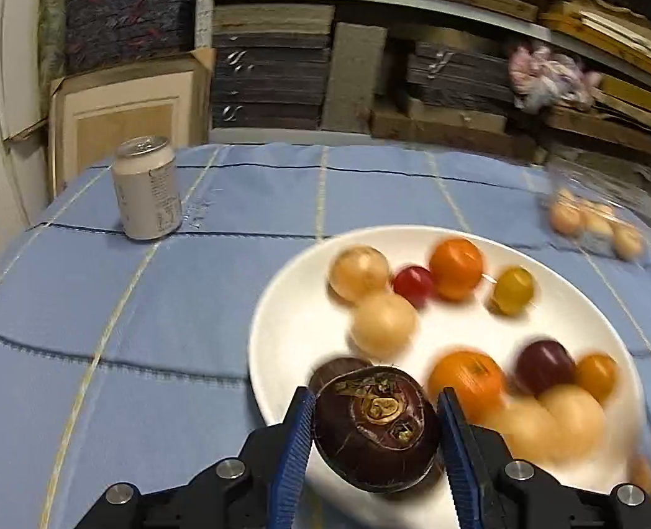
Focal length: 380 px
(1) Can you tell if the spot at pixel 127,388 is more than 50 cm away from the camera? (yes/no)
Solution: no
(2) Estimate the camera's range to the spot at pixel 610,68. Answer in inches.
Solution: 40.6 in
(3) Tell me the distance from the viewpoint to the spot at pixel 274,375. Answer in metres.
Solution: 0.200 m
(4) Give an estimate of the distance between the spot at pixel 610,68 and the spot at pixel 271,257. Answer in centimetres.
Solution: 153.5 cm
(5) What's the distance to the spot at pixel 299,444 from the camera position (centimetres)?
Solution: 9.6 cm
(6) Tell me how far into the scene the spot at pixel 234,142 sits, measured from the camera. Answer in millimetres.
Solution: 1299 mm
